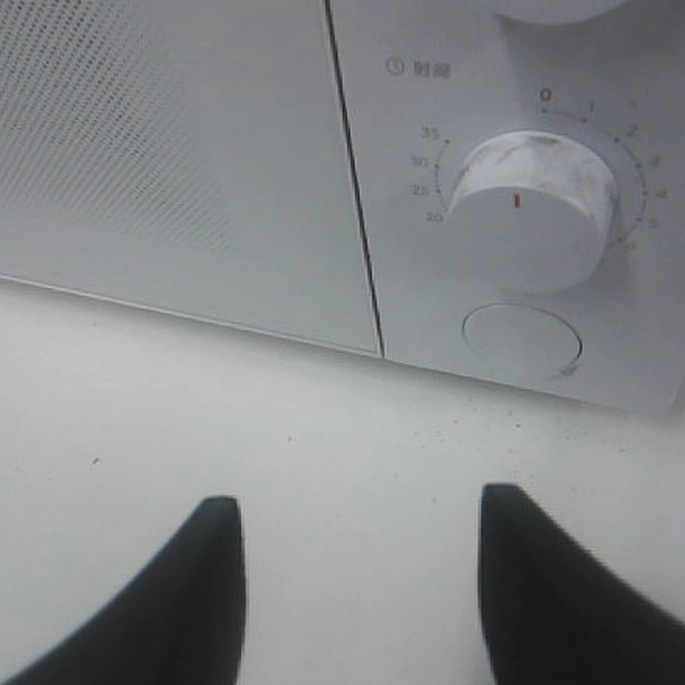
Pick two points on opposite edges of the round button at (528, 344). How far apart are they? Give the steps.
Physical size: about 3.5 cm
Edges: (462, 325), (577, 359)
Size in the image = sqrt((577 - 462)^2 + (359 - 325)^2) = 120 px
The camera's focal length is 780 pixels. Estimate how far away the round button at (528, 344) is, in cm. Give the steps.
Depth = focal length * physical size / size in the image = 780 * 3.5 / 120 = 22.8 cm
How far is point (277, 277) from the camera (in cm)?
24.3
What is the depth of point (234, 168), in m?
0.209
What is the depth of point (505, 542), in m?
0.101
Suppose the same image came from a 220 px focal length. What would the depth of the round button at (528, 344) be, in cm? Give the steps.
Depth = focal length * physical size / size in the image = 220 * 3.5 / 120 = 6.4 cm
